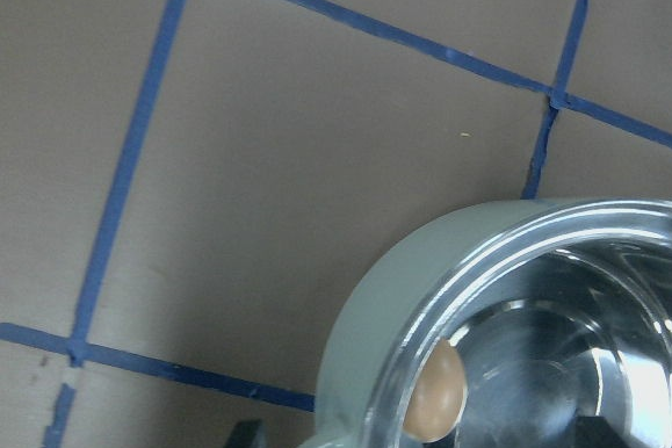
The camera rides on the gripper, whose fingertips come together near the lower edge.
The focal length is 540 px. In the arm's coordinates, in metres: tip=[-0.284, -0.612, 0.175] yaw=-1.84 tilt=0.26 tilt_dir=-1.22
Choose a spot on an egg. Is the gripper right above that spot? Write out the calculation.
Egg: pixel (439, 391)
Spot straight below the gripper: (381, 395)
Gap right in the picture ≈ 0.040 m
Gap up in the picture ≈ -0.013 m
Picture right, in the arm's axes = (cos(yaw), sin(yaw)) = (cos(-1.84), sin(-1.84)) = (-0.266, -0.964)
Picture up, in the arm's axes = (-sin(yaw), cos(yaw)) = (0.964, -0.266)
Move = gap right * picture right + gap up * picture up = 0.040 * (-0.266, -0.964) + (-0.013) * (0.964, -0.266) = (-0.023, -0.035) m
Goal = tip + move = (-0.284, -0.612) + (-0.023, -0.035) = (-0.307, -0.647) m
Length of the move = sqrt((-0.023)^2 + (-0.035)^2) = 0.042 m
Lined up (within 0.02 m)? 0.042 >= 0.02, so no
